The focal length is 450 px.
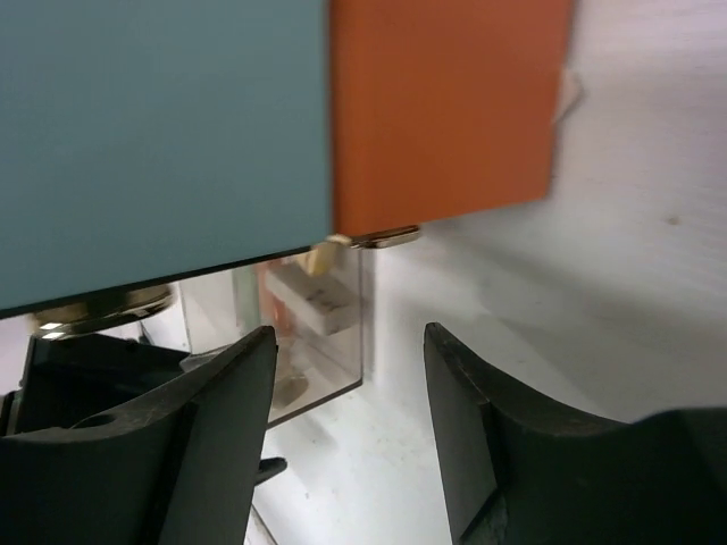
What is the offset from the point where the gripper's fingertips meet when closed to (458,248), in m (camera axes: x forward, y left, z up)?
(0.015, -0.039, 0.029)

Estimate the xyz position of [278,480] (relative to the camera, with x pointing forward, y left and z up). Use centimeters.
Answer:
(38.1, 7.4, -17.5)

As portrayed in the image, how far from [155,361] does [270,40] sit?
23.3cm

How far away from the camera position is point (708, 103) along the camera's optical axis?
0.10 meters

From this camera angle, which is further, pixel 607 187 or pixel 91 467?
pixel 607 187

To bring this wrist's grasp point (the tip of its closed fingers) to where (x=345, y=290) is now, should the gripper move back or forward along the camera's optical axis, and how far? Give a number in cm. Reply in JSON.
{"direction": "forward", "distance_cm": 7.5}

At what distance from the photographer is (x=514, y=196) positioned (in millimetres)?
121

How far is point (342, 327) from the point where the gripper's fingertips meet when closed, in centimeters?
6.6

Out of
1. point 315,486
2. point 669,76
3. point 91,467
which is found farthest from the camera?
point 315,486

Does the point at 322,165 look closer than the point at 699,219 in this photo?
Yes

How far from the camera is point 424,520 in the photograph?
218mm

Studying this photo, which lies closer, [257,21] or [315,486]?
[257,21]

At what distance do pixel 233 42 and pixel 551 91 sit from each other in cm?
8.7

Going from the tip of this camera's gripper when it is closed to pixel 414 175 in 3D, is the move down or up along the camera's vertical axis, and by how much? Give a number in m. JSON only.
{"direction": "up", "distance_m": 0.040}

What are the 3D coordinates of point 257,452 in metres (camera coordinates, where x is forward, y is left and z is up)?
(0.120, 0.029, -0.047)

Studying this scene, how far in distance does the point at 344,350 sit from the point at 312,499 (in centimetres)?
15.6

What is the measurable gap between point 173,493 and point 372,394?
0.552ft

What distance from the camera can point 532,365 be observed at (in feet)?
0.49

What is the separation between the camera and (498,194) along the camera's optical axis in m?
0.12

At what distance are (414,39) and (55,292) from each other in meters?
0.07

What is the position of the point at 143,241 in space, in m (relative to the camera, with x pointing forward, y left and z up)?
(0.065, 0.032, 0.005)

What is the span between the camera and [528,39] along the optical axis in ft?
0.35

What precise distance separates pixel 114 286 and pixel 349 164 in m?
0.04

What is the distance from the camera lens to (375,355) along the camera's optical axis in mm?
222

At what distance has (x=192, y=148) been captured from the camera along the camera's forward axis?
66mm

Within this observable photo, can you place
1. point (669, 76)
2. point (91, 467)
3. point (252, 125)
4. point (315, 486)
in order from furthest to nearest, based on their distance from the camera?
point (315, 486) → point (669, 76) → point (252, 125) → point (91, 467)

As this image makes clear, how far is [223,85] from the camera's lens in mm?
66
